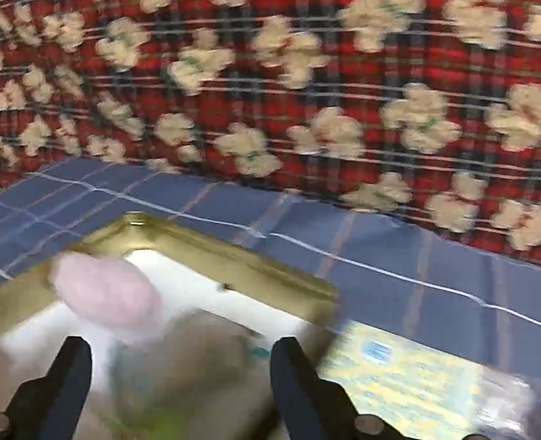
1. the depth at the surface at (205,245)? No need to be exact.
The camera is 31 cm from the surface at (205,245).
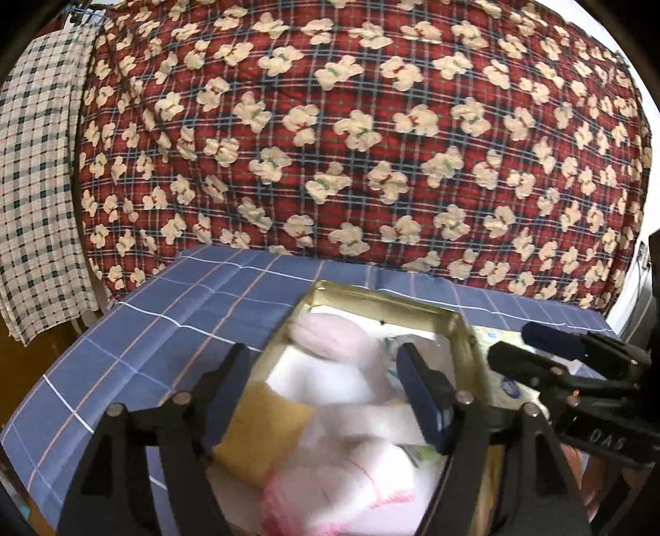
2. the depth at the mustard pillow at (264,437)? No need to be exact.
The camera is 12 cm from the mustard pillow at (264,437).
